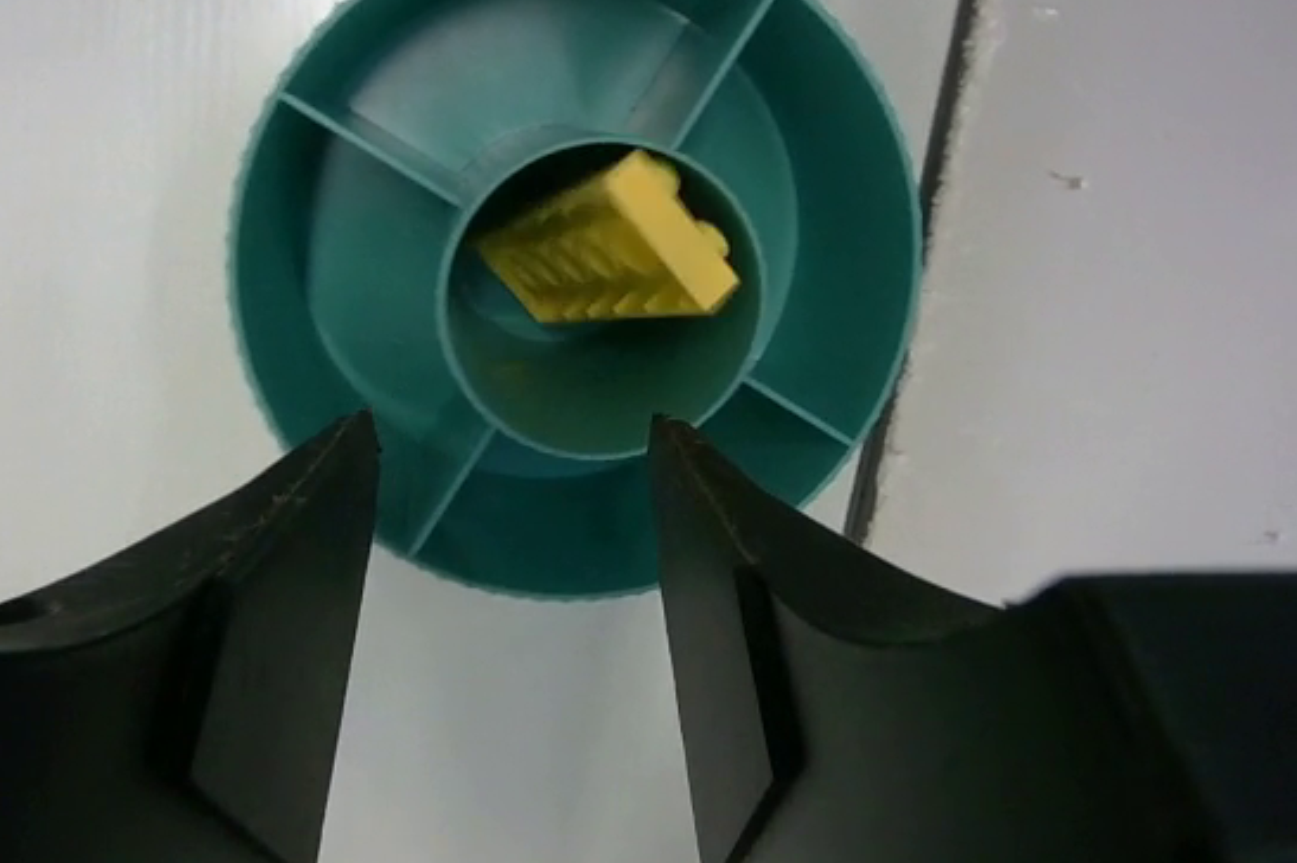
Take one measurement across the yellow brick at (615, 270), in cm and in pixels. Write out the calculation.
Real span ≈ 3.0 cm
Edge pixels: (568, 188), (642, 317)
Span in pixels = √((642 - 568)² + (317 - 188)²) = 149 px
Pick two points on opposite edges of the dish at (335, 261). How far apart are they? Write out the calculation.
Real span ≈ 14.7 cm
Edge pixels: (267, 413), (875, 82)
Span in pixels = √((875 - 267)² + (413 - 82)²) = 692 px
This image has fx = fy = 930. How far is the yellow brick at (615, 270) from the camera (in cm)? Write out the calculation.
Depth = focal length · real span / span in pixels = 930 · 3.0 / 149 = 18.7 cm
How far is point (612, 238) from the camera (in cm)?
18.4
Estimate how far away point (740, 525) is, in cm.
9.5
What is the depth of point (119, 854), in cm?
6.8
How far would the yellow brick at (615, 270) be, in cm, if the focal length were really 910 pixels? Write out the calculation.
Depth = focal length · real span / span in pixels = 910 · 3.0 / 149 = 18.3 cm
